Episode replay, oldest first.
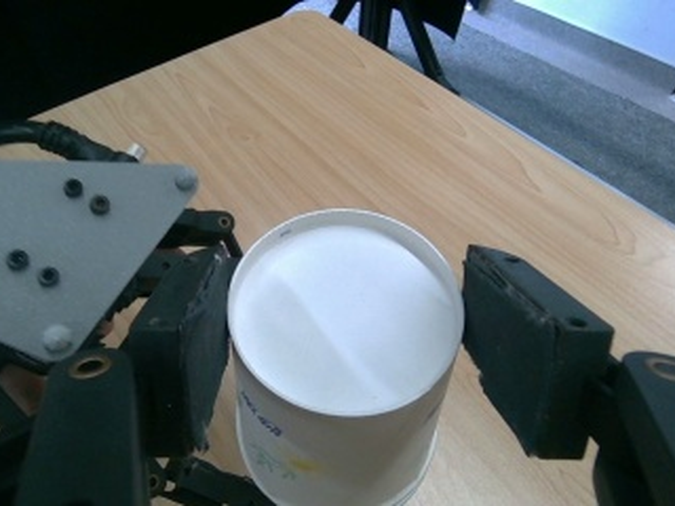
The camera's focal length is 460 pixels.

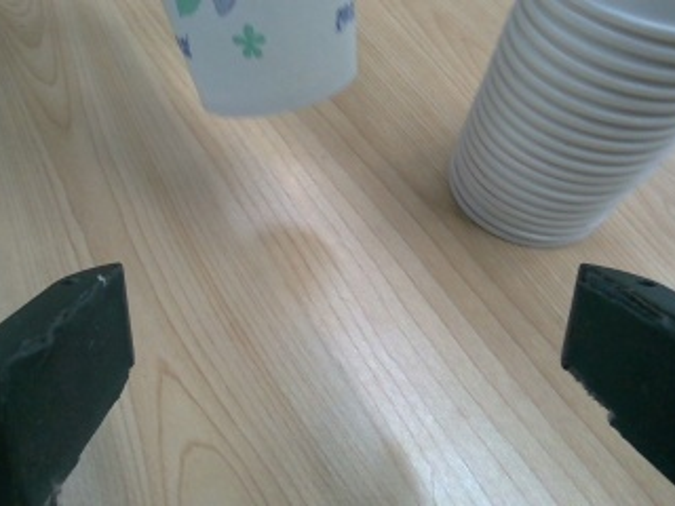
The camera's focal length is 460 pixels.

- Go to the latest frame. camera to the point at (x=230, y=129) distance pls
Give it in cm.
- 23.0 centimetres
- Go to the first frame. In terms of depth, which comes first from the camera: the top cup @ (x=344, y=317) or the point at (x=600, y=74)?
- The top cup @ (x=344, y=317)
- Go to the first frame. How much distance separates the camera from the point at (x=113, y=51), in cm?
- 112.4 centimetres
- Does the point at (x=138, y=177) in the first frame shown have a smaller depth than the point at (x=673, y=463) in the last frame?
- No
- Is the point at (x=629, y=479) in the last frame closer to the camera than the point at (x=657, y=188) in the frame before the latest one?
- Yes
